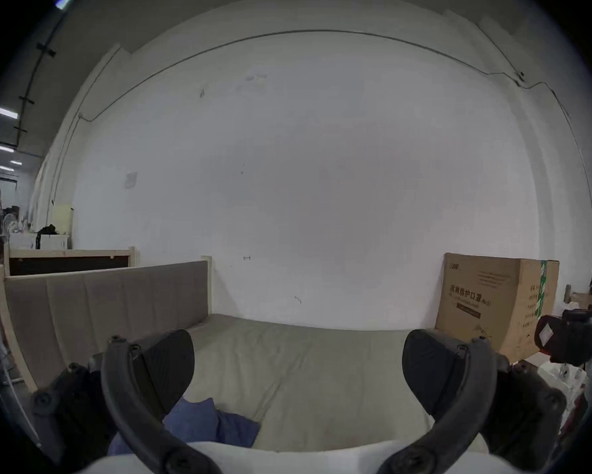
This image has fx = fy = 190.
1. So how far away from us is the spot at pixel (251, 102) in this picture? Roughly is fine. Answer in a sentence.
As far as I can tell, the spot at pixel (251, 102) is 1178 millimeters from the camera.
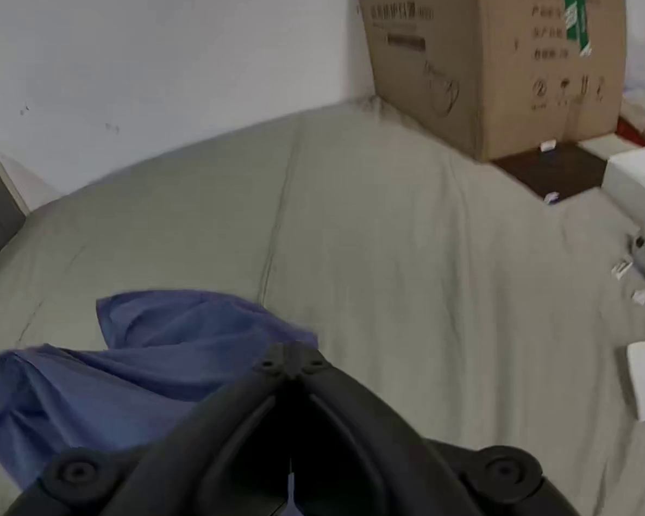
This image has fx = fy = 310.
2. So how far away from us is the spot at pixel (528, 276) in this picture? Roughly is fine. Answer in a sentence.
As far as I can tell, the spot at pixel (528, 276) is 328 millimeters from the camera.
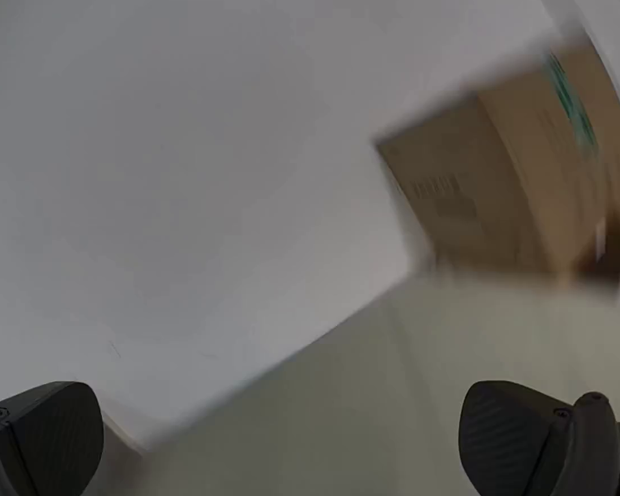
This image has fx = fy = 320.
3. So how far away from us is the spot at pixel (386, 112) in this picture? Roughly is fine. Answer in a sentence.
As far as I can tell, the spot at pixel (386, 112) is 1092 millimeters from the camera.
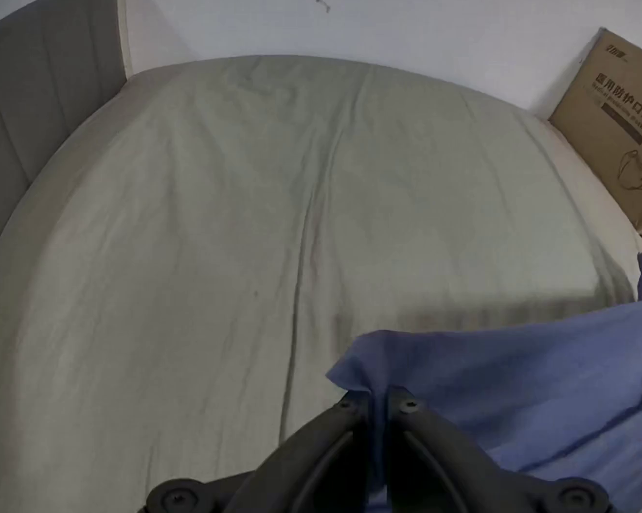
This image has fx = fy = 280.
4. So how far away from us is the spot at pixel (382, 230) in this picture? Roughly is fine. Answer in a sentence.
As far as I can tell, the spot at pixel (382, 230) is 295 millimeters from the camera.
